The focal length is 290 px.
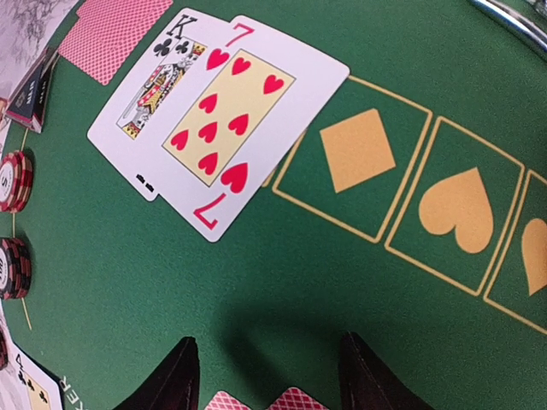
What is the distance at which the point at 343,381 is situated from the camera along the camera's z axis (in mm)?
88

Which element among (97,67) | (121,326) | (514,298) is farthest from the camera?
(97,67)

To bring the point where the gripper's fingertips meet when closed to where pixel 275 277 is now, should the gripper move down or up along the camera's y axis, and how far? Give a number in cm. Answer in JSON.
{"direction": "up", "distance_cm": 2.5}

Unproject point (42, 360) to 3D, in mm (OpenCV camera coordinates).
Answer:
(-141, 98, 129)

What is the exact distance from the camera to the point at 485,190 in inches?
3.50

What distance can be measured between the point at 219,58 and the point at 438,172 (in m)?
0.104

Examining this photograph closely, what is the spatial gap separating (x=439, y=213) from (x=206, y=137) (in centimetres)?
9.5

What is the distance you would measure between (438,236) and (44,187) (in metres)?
0.201

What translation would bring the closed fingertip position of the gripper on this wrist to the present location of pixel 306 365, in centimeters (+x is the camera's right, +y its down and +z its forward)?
(1.4, 0.8, 0.3)

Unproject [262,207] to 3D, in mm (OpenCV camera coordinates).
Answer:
(-1, 2, 108)

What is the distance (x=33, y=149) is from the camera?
0.492ft

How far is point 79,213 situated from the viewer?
0.131m

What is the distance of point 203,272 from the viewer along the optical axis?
0.110 metres

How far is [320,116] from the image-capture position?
0.107 metres

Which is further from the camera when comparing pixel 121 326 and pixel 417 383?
pixel 121 326

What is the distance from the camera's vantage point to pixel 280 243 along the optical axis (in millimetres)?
105

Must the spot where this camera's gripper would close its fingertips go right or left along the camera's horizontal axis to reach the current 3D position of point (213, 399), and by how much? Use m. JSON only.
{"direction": "left", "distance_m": 0.023}

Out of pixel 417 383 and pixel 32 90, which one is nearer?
pixel 417 383

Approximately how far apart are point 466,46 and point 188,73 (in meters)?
0.128

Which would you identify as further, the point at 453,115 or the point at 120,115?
the point at 120,115

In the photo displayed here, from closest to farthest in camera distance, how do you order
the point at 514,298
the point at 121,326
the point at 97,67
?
the point at 514,298 → the point at 121,326 → the point at 97,67

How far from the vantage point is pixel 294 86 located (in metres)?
0.111

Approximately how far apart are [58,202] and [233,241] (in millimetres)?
108

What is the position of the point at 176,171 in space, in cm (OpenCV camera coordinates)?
(-3.8, -1.3, 11.9)

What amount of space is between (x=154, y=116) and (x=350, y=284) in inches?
4.34

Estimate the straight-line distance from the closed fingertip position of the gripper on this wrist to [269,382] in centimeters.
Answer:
1.8

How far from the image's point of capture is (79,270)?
12.6 centimetres
